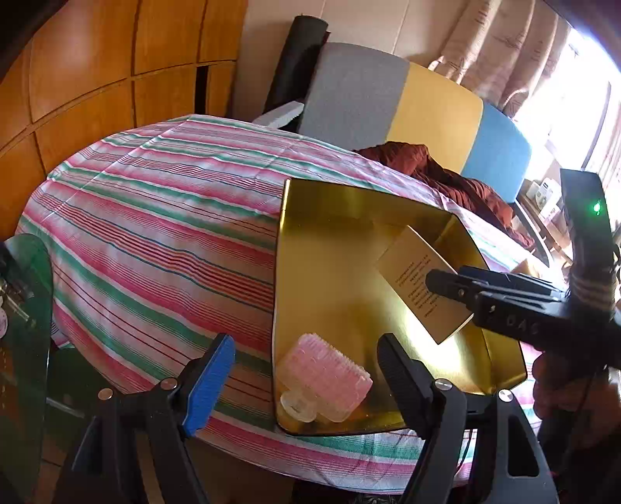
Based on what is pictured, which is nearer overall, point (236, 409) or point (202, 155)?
point (236, 409)

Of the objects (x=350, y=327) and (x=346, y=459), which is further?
(x=350, y=327)

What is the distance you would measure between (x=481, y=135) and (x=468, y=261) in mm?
902

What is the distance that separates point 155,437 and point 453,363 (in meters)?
0.272

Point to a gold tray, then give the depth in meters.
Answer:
(348,248), 0.291 meters

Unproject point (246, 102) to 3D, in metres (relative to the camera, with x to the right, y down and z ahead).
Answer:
(-0.339, -0.973, 1.098)

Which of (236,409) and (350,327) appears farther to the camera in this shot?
(350,327)

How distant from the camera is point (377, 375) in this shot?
7.68 inches

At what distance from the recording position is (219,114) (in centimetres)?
100.8

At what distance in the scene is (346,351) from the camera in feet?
0.679

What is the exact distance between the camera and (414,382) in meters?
0.075

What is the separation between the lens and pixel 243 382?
0.571 ft

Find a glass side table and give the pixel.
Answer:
(26, 310)

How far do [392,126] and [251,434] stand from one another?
3.499ft

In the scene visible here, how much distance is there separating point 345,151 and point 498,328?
51.1 centimetres

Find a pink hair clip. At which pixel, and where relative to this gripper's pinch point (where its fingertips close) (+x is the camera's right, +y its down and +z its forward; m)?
[322,380], offset (0.012, 0.040, 0.022)

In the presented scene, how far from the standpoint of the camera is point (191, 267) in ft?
0.758

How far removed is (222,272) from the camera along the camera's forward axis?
236 millimetres

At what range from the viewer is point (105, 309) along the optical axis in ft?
0.577

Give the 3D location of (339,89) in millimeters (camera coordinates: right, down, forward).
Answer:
(144, -754, 773)
